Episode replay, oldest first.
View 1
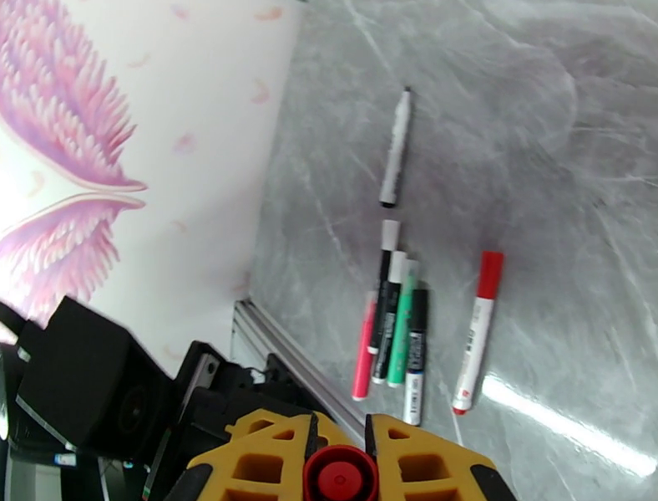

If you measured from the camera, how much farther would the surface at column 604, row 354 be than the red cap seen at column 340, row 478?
It's 11.8 centimeters farther away.
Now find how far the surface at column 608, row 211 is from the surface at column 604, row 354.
10.2 centimeters
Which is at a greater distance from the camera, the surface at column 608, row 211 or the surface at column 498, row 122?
The surface at column 498, row 122, I'd say.
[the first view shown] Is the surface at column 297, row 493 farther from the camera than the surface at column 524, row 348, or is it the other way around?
The surface at column 524, row 348 is the farther one.
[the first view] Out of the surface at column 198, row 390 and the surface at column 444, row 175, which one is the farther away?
It's the surface at column 444, row 175.
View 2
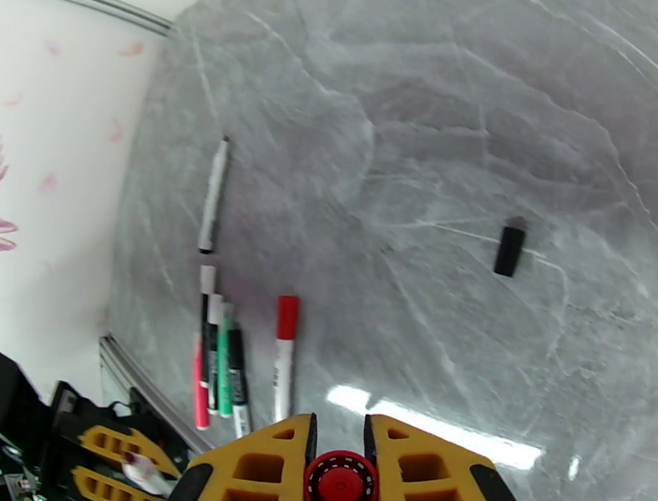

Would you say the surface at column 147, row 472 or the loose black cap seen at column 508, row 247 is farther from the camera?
The loose black cap seen at column 508, row 247 lies farther out.
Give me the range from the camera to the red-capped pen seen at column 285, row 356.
Depth: 30.5 centimeters.
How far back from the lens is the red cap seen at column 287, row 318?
Around 30.7 centimeters.
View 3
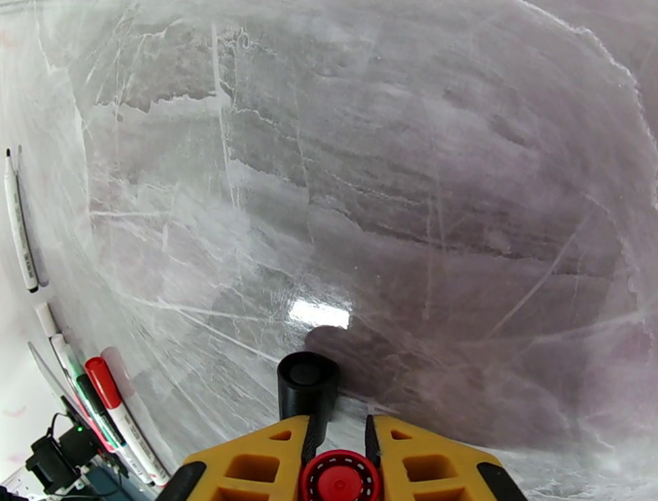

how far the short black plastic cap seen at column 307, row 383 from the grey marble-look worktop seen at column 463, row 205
Approximately 5.9 centimeters.
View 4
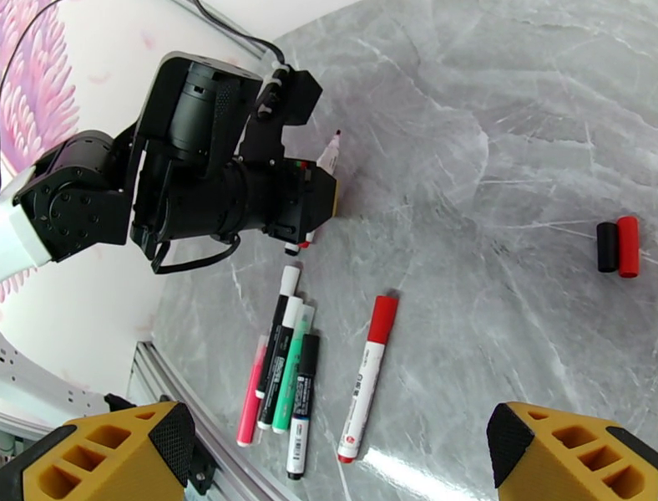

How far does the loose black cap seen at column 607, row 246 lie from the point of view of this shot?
I'd estimate 17.2 centimeters.
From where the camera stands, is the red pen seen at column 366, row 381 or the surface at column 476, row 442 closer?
The surface at column 476, row 442 is closest.
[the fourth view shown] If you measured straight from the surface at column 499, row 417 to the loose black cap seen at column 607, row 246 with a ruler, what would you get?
I get 16.6 centimeters.
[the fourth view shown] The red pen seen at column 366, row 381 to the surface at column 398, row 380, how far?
roughly 2.5 centimeters
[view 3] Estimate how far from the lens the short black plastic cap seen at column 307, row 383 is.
Depth: 8.9 centimeters.
